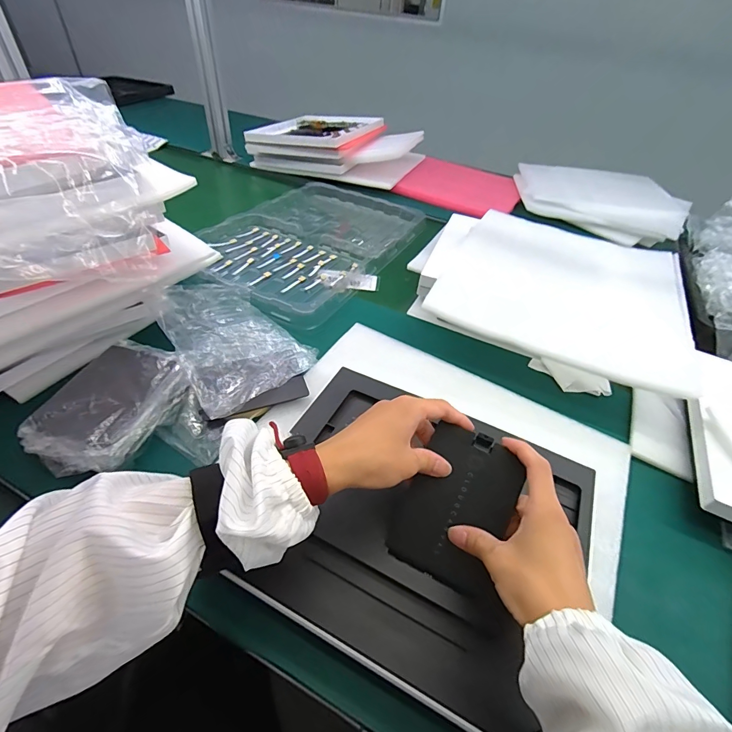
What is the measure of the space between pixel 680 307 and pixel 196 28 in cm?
115.6

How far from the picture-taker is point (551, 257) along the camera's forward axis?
63.0 cm

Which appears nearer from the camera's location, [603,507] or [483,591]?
[483,591]

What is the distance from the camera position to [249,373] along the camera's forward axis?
1.530ft

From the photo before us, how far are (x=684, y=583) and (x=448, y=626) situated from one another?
0.778 ft

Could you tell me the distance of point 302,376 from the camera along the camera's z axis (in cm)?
47.5

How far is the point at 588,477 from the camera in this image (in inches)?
15.45

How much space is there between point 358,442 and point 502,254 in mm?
478

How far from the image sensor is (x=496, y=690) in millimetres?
272

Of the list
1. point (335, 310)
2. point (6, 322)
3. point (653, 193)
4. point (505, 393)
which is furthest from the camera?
point (653, 193)

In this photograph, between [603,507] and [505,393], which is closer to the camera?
[603,507]

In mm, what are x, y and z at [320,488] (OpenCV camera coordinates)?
(-31, 83, 263)

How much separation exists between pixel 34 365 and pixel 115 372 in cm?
12.8

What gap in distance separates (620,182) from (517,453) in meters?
0.954

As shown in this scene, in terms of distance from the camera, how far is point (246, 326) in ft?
1.681

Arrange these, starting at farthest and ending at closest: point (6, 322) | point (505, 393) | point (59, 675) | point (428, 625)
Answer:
point (505, 393) > point (6, 322) > point (428, 625) > point (59, 675)

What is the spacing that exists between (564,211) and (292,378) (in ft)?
2.527

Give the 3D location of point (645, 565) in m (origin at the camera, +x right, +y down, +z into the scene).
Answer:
(0.261, 0.187, 0.363)

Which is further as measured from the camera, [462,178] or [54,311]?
[462,178]

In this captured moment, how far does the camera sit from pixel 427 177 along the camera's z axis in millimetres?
1015

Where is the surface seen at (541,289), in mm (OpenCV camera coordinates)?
(259, -113, 573)

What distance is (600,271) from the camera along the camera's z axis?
0.600m

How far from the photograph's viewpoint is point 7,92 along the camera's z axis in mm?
430
